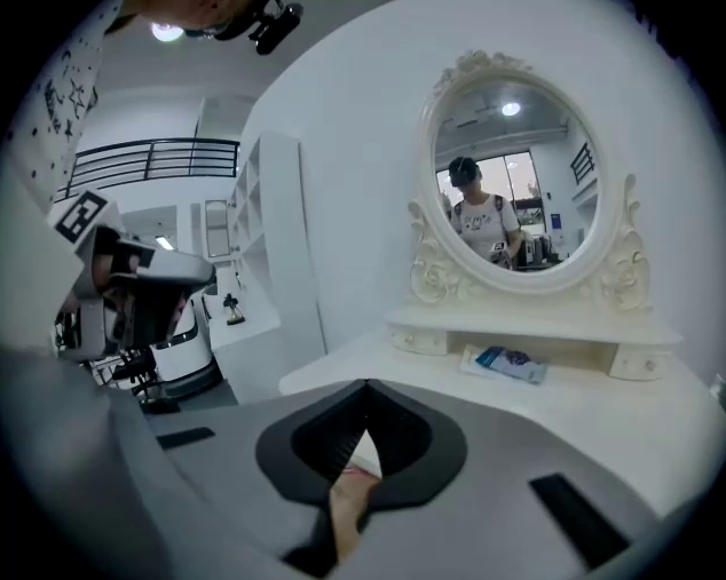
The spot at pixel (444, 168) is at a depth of 41.2 cm.
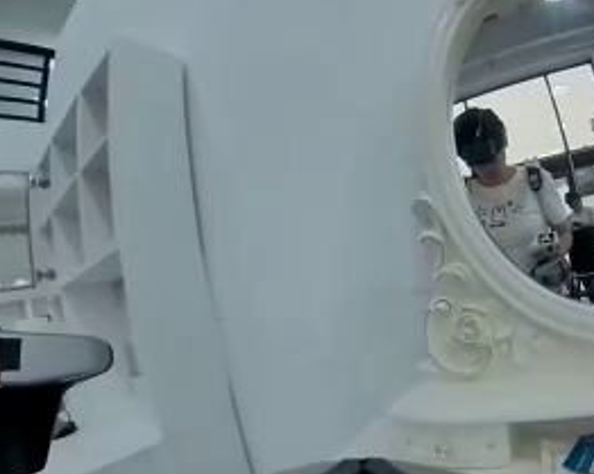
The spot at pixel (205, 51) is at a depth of 106.7 cm.
